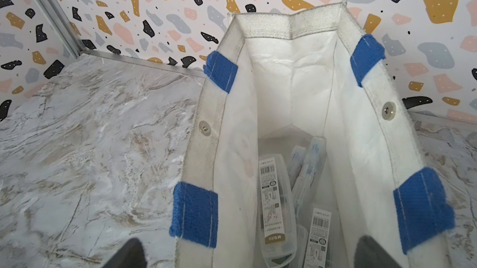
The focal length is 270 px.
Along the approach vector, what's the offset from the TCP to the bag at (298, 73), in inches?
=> 10.9 inches
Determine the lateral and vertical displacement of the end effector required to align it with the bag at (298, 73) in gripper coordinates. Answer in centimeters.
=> Right: 6.1 centimeters, then down: 4.9 centimeters
